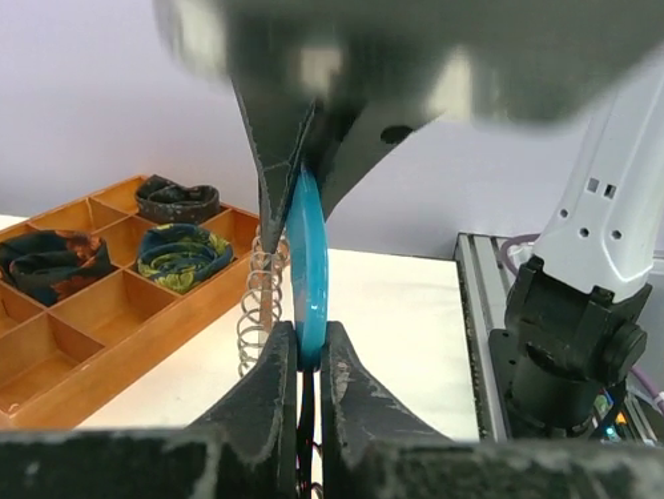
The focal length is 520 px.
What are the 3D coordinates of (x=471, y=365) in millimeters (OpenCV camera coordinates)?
(135, 112, 501)

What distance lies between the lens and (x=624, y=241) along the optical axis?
32.0 cm

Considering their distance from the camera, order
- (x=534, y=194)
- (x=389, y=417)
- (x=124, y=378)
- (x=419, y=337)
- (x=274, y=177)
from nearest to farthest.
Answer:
(x=389, y=417) → (x=274, y=177) → (x=124, y=378) → (x=419, y=337) → (x=534, y=194)

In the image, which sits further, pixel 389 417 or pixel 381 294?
pixel 381 294

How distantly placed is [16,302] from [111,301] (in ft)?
0.275

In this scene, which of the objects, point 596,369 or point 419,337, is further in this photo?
point 419,337

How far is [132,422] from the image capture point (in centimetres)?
41.0

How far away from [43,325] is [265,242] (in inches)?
14.25

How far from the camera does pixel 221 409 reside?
0.085m

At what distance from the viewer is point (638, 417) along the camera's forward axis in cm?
44.0

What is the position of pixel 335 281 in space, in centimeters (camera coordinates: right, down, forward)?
(0.4, 3.7, 59.9)

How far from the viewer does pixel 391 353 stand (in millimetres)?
498

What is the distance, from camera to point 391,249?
0.733 m

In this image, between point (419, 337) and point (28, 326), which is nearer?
point (28, 326)

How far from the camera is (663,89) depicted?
11.26 inches

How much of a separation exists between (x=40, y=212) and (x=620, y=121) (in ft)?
2.502

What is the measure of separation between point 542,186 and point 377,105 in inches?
23.72

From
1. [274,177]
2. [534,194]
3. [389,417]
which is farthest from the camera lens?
[534,194]

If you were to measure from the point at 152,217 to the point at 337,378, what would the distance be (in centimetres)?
53.9

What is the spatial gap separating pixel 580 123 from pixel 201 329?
1.614ft

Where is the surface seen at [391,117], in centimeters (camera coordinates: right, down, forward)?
(1.4, -3.2, 12.8)

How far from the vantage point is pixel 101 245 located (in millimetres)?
504

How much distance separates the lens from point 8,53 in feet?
2.138
